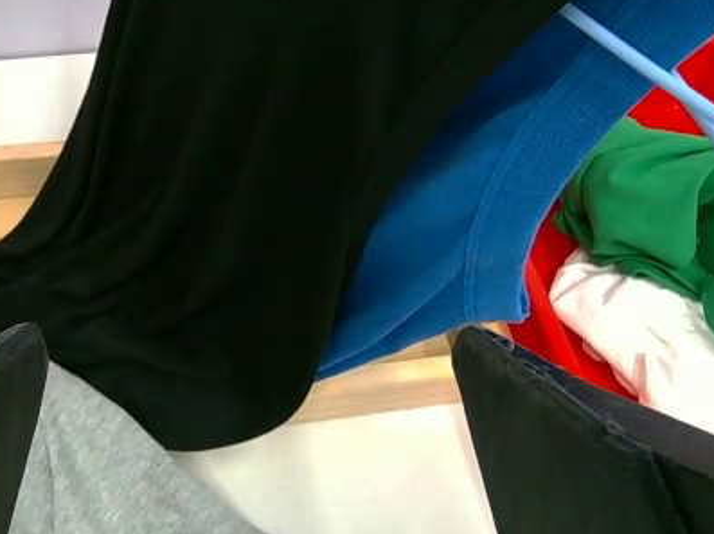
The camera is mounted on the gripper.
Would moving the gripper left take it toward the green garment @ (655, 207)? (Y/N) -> N
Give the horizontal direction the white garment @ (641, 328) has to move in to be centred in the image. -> left
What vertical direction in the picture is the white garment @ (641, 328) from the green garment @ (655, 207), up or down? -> down
